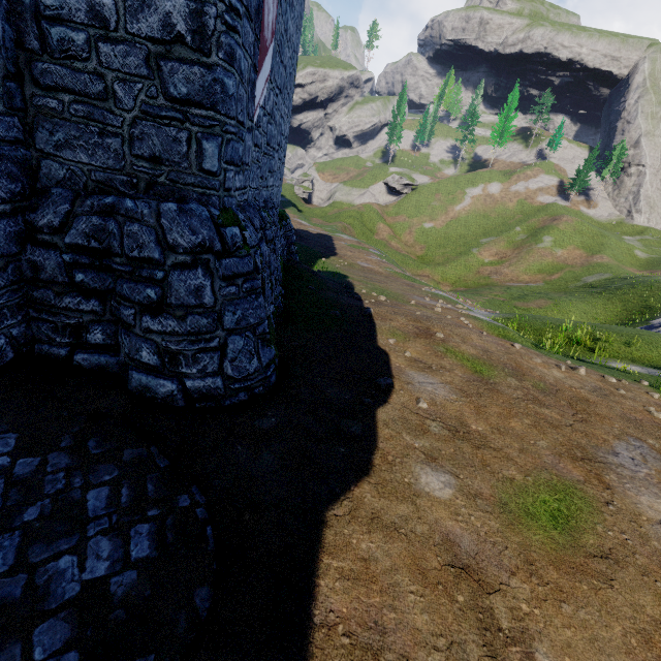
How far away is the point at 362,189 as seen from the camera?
72625 millimetres

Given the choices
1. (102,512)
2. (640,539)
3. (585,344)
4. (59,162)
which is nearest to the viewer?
(102,512)

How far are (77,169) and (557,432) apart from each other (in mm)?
9362

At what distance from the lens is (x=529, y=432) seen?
623 centimetres

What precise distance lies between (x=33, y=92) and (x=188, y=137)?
2.08 meters

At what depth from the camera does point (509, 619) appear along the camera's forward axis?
3.19m

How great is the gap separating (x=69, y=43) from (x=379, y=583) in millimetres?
7422

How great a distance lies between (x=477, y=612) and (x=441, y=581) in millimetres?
373

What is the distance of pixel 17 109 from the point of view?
450cm

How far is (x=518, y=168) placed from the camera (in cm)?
7075

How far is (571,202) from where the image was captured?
65.7 meters

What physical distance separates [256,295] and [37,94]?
398 cm

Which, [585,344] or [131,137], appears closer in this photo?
[131,137]

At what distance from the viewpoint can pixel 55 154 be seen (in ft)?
15.9

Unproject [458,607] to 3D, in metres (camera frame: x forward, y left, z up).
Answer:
(3.17, -1.22, -2.66)

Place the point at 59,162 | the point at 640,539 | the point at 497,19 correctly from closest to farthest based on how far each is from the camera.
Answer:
the point at 640,539
the point at 59,162
the point at 497,19

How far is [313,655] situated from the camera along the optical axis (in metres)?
2.63

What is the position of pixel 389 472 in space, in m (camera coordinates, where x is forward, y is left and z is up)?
(4.55, -0.82, -1.96)

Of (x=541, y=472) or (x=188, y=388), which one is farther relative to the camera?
(x=541, y=472)

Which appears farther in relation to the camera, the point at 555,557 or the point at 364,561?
the point at 555,557

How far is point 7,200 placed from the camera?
15.0ft

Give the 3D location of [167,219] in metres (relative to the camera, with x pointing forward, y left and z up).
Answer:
(4.61, 2.27, 1.55)

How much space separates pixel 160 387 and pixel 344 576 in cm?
345
